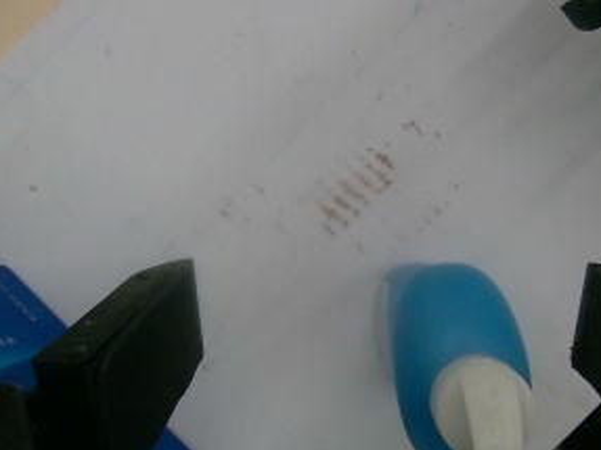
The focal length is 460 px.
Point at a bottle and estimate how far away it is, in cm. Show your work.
Location: (455, 352)
Edges: (396, 384), (524, 352)
Apparent size = sqrt((524 - 396)^2 + (384 - 352)^2) = 132 px
True size ≈ 4.9 cm
Depth = focal length * true size / apparent size = 460 * 4.9 / 132 = 17.1 cm
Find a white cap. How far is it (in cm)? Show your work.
Location: (482, 394)
Edges: (434, 415), (532, 415)
Apparent size = 532 - 434 = 98 px
True size ≈ 3.1 cm
Depth = focal length * true size / apparent size = 460 * 3.1 / 98 = 14.6 cm
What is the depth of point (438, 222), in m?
0.339
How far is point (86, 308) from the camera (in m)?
0.341
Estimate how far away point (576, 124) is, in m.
0.338
